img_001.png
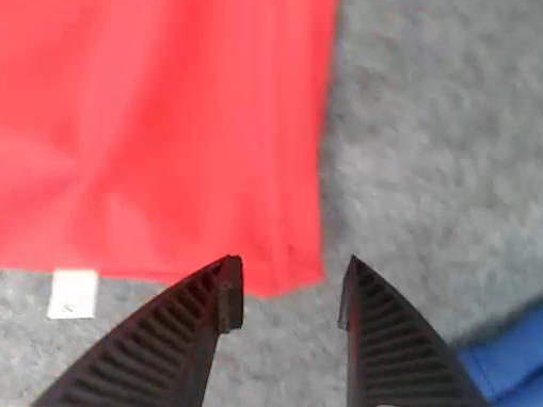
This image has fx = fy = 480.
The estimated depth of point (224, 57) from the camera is 151mm.
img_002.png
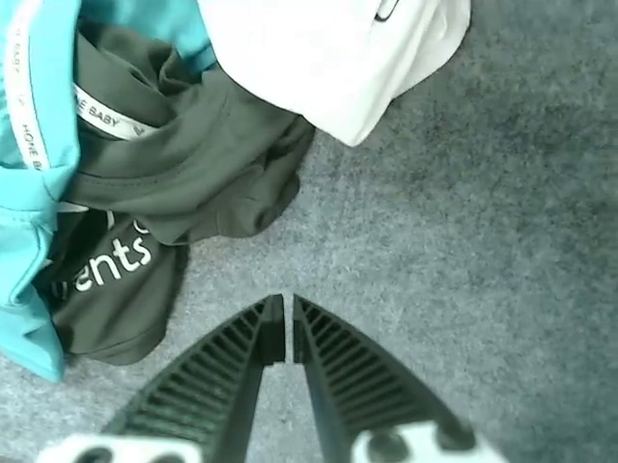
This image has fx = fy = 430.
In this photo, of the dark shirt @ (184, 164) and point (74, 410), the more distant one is point (74, 410).
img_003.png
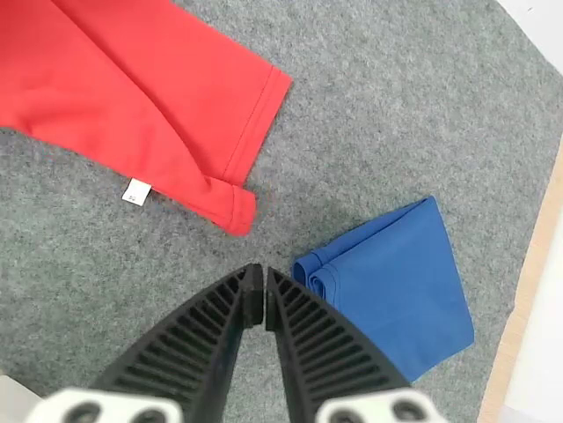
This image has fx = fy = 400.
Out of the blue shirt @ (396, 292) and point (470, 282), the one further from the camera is point (470, 282).
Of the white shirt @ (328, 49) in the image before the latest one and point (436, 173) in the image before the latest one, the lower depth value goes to the white shirt @ (328, 49) in the image before the latest one.
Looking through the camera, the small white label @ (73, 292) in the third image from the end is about 189mm away.
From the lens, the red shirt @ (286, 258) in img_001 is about 181mm away.
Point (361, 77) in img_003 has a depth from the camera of 373mm.
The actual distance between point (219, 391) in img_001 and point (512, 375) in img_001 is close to 117mm.
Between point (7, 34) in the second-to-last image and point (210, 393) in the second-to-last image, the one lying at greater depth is point (7, 34) in the second-to-last image.
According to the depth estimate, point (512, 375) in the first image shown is 177mm from the camera.
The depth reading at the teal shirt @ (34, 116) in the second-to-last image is 180mm.
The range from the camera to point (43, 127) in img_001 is 162mm.
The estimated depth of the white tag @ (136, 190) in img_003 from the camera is 285mm.
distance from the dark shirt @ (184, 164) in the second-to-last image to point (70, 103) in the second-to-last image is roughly 51mm
